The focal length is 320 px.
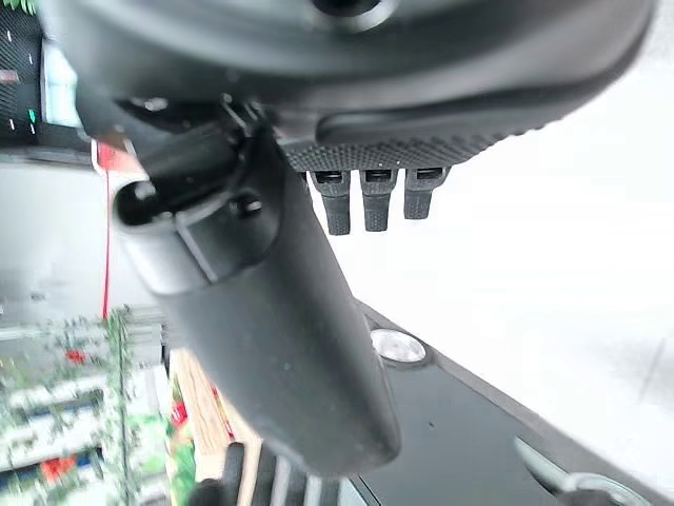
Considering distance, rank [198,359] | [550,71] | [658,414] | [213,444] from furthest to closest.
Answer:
1. [213,444]
2. [658,414]
3. [198,359]
4. [550,71]

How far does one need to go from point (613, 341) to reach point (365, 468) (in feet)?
1.995

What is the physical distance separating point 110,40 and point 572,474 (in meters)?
0.720

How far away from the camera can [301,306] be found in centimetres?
6.9

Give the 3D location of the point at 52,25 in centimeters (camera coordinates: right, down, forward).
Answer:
(-3.6, -3.1, 4.0)

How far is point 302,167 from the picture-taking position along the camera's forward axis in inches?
3.35

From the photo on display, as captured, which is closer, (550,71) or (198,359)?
(550,71)

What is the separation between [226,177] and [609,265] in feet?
2.137

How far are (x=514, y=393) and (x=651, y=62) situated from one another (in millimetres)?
604

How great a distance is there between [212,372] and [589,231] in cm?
65.5

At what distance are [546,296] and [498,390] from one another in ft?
0.752

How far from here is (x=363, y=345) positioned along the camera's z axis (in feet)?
0.283

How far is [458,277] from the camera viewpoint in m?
0.753

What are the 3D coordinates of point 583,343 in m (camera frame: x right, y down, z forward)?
(0.430, 0.138, 0.544)

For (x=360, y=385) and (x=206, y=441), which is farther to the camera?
(x=206, y=441)

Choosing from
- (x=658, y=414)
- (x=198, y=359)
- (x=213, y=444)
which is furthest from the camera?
(x=213, y=444)

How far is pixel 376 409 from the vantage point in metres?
0.091

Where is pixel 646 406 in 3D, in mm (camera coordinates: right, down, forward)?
(478, 220, 476)

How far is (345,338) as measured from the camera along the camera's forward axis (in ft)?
0.261

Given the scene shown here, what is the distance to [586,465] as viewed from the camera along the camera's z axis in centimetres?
52.7

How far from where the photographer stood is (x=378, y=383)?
0.092m

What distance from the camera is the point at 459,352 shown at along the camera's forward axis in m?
0.757

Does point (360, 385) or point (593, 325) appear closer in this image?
point (360, 385)
